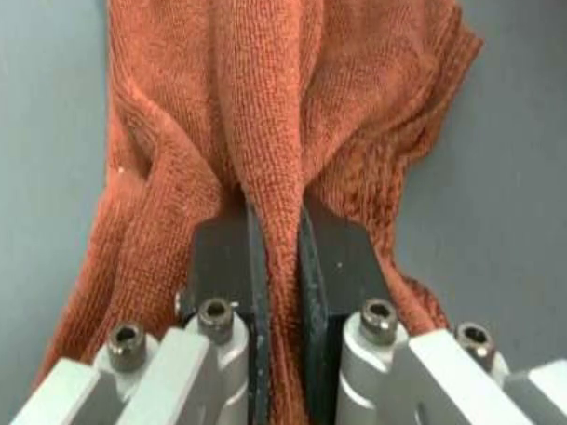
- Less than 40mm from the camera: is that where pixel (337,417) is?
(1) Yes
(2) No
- 2
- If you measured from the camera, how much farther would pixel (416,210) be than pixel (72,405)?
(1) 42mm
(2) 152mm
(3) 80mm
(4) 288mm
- 3
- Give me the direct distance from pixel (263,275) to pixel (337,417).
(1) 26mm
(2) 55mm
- 1
